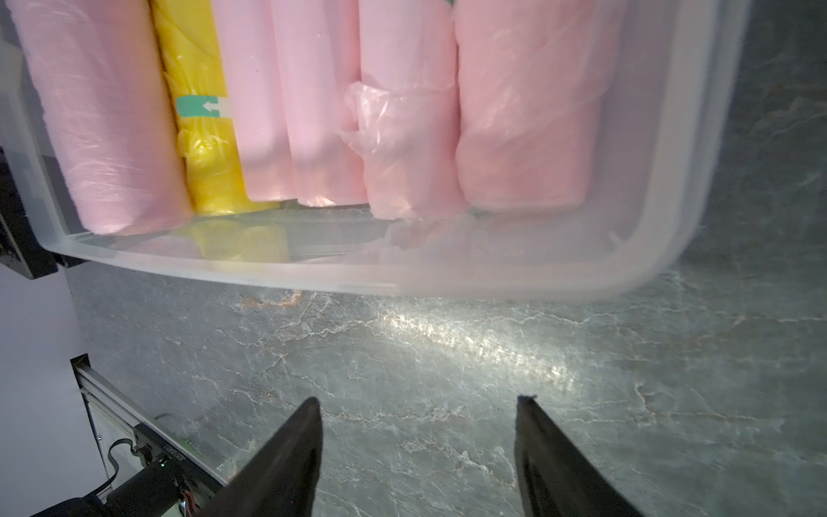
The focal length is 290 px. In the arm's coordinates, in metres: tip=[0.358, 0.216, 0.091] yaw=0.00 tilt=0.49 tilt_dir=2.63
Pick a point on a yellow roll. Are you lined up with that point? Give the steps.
Yellow roll: at (185, 24)
Where the gripper would land: (474, 317)
Gap right in the picture ≈ -0.142 m
Gap up in the picture ≈ 0.142 m
Picture right, in the arm's axes = (cos(yaw), sin(yaw)) = (cos(0.00), sin(0.00)) = (1.000, 0.000)
Picture up, in the arm's axes = (-sin(yaw), cos(yaw)) = (0.000, 1.000)
Move = gap right · picture right + gap up · picture up = -0.142 · (1.000, 0.000) + 0.142 · (0.000, 1.000) = (-0.142, 0.142) m
Target = tip + move = (0.358, 0.216) + (-0.142, 0.142) = (0.216, 0.358) m
Length of the move = √((-0.142)² + 0.142²) = 0.201 m
Lined up (within 0.02 m)? 0.201 ≥ 0.02, so no
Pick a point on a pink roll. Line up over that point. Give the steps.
Pink roll: at (538, 49)
Where the gripper would land: (474, 317)
Gap right in the picture ≈ 0.026 m
Gap up in the picture ≈ 0.104 m
Picture right, in the arm's axes = (cos(yaw), sin(yaw)) = (cos(0.00), sin(0.00)) = (1.000, 0.000)
Picture up, in the arm's axes = (-sin(yaw), cos(yaw)) = (0.000, 1.000)
Move = gap right · picture right + gap up · picture up = 0.026 · (1.000, 0.000) + 0.104 · (0.000, 1.000) = (0.026, 0.104) m
Target = tip + move = (0.358, 0.216) + (0.026, 0.104) = (0.384, 0.320) m
Length of the move = √(0.026² + 0.104²) = 0.107 m
Already lined up (within 0.02 m)? 0.107 ≥ 0.02, so no
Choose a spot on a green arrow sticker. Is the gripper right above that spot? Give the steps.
Green arrow sticker: at (191, 104)
Where the gripper would land: (474, 317)
Gap right in the picture ≈ -0.144 m
Gap up in the picture ≈ 0.107 m
Picture right, in the arm's axes = (cos(yaw), sin(yaw)) = (cos(0.00), sin(0.00)) = (1.000, 0.000)
Picture up, in the arm's axes = (-sin(yaw), cos(yaw)) = (0.000, 1.000)
Move = gap right · picture right + gap up · picture up = -0.144 · (1.000, 0.000) + 0.107 · (0.000, 1.000) = (-0.144, 0.107) m
Target = tip + move = (0.358, 0.216) + (-0.144, 0.107) = (0.214, 0.323) m
Length of the move = √((-0.144)² + 0.107²) = 0.179 m
Lined up (within 0.02 m)? 0.179 ≥ 0.02, so no
